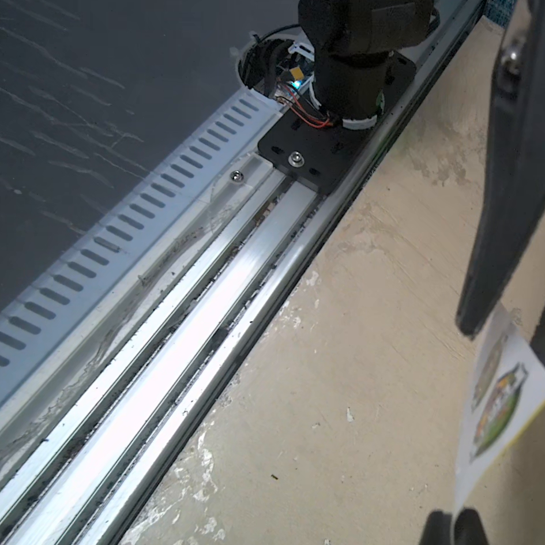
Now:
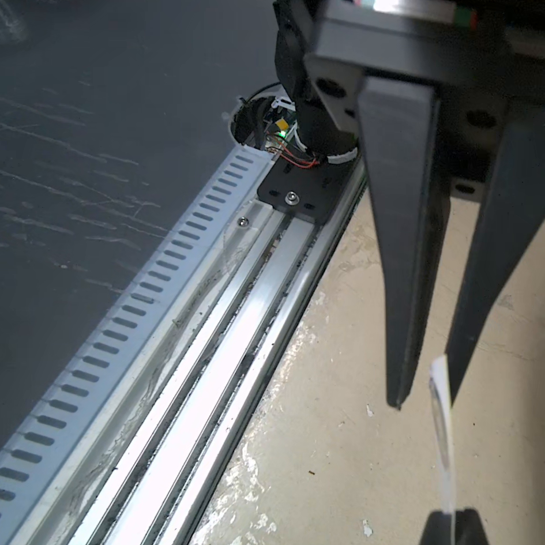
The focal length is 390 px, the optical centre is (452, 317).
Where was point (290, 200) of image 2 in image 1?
[294, 161]
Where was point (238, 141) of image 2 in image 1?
[245, 83]
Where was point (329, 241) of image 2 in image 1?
[331, 215]
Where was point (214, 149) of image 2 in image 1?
[216, 87]
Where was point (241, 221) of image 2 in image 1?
[235, 175]
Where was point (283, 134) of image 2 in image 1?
[296, 85]
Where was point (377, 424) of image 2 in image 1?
[356, 431]
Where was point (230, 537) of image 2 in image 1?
[169, 539]
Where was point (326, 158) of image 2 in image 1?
[341, 121]
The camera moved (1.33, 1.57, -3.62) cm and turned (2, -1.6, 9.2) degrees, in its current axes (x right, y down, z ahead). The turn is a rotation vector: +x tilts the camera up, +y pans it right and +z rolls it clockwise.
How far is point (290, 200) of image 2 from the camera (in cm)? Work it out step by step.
Match in image 1: (294, 161)
Lens distortion: small, but non-square pixels can throw off triangulation
Estimated depth: about 38.6 cm
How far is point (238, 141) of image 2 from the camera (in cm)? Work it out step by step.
Match in image 1: (245, 83)
Lens distortion: small, but non-square pixels can throw off triangulation
Estimated depth: about 41.3 cm
